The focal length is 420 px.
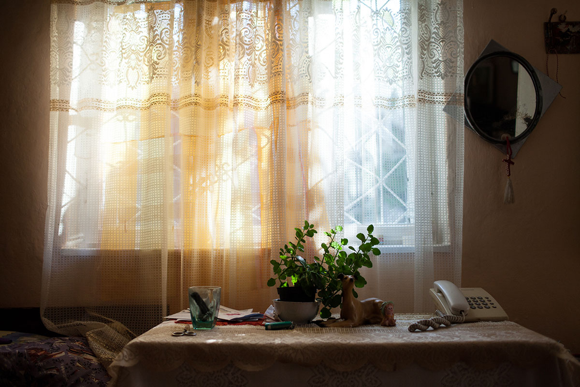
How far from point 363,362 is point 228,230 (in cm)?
112

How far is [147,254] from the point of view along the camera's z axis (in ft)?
6.69

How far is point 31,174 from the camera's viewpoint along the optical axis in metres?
2.23

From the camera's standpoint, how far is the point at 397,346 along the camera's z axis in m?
1.09

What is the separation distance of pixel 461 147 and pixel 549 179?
0.50m

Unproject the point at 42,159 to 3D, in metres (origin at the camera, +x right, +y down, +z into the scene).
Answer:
(-1.32, -0.18, 2.24)

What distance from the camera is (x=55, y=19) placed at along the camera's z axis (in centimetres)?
215

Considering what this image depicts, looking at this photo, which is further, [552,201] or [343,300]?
[552,201]

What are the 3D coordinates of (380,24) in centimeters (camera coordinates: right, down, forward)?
(45, -84, 209)

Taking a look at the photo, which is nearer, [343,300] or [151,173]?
[343,300]

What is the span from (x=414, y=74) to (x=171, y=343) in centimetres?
167

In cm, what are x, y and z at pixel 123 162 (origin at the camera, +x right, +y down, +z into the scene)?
(-84, -15, 211)

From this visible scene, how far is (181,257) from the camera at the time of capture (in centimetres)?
204

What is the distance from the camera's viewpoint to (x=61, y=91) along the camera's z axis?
2129 millimetres

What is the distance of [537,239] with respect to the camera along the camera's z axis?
6.93ft

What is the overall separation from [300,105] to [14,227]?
163cm

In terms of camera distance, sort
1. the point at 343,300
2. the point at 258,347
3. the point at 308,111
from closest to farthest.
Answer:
the point at 258,347, the point at 343,300, the point at 308,111

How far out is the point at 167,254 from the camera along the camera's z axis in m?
2.03

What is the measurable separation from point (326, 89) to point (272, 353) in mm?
1372

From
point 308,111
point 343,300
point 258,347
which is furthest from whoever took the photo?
point 308,111

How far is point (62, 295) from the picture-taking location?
6.72 feet

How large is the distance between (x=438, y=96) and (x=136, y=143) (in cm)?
153

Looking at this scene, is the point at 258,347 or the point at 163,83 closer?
the point at 258,347
